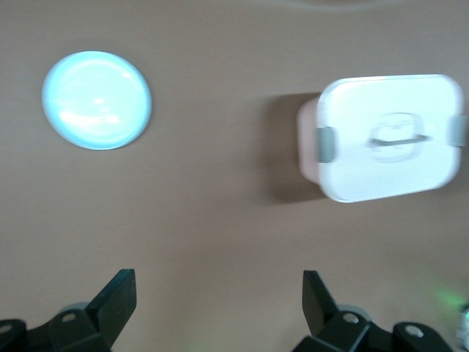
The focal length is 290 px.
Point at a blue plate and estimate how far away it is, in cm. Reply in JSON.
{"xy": [97, 99], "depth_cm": 55.6}
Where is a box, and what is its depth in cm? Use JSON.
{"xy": [388, 139], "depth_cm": 56.5}
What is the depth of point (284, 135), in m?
0.67
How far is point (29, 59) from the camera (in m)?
0.52
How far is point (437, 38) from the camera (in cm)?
73.7
